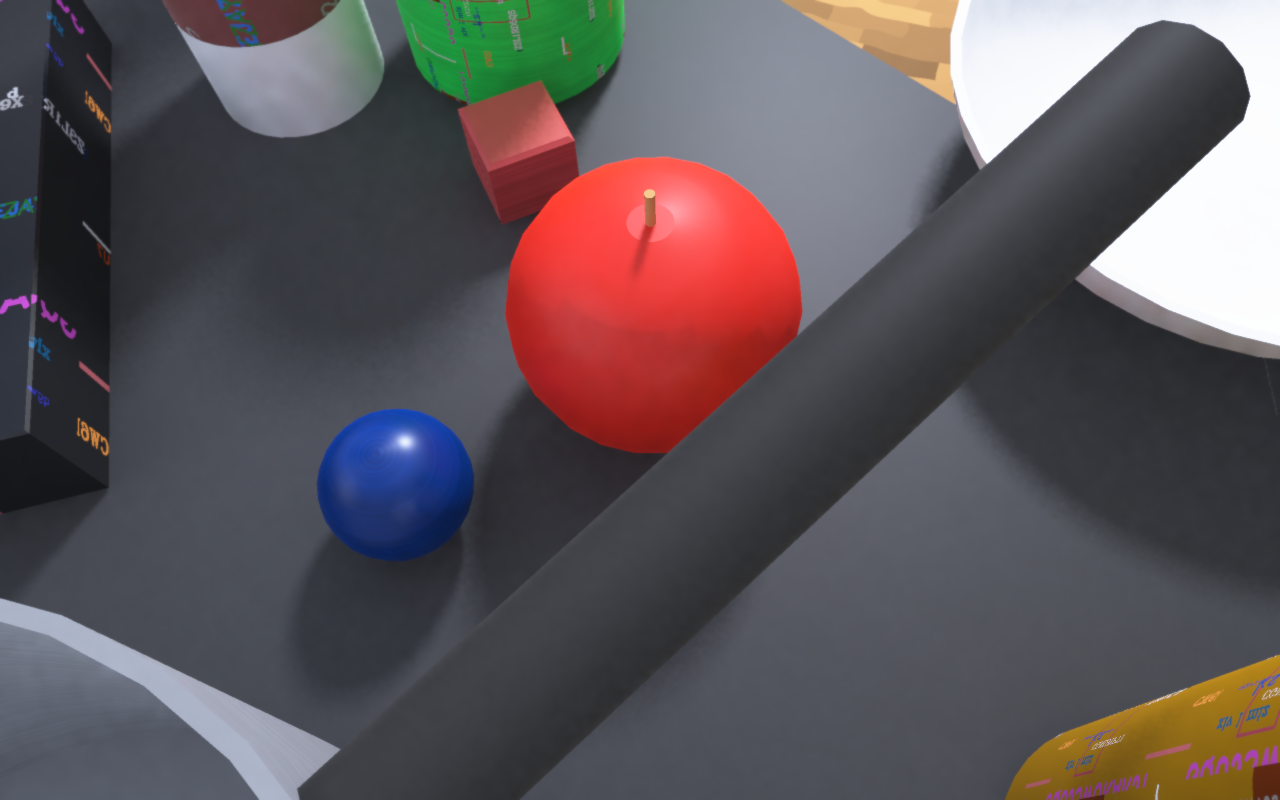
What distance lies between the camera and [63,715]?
208mm

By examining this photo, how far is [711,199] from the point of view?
0.721 feet

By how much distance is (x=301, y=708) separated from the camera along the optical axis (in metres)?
0.24

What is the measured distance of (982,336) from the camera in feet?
0.43

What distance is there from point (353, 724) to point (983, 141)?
0.23 m

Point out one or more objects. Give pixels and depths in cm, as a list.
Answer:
- ball [395, 484]: 22.3 cm

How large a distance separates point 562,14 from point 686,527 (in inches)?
8.69

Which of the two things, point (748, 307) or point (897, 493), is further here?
point (897, 493)

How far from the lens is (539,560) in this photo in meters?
0.25

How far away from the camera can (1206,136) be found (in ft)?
0.44

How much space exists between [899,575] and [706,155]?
0.509ft

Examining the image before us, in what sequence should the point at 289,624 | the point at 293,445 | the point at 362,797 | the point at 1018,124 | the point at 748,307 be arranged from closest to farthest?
the point at 362,797
the point at 748,307
the point at 289,624
the point at 293,445
the point at 1018,124

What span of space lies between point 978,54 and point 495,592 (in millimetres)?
223

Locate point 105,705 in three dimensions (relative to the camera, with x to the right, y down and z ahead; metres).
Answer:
(-0.118, 0.067, 0.204)

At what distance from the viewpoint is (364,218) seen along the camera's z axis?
0.31 m

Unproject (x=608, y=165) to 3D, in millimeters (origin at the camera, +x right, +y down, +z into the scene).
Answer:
(-8, -60, 236)

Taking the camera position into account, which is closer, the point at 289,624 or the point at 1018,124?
the point at 289,624

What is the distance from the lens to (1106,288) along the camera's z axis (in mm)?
241
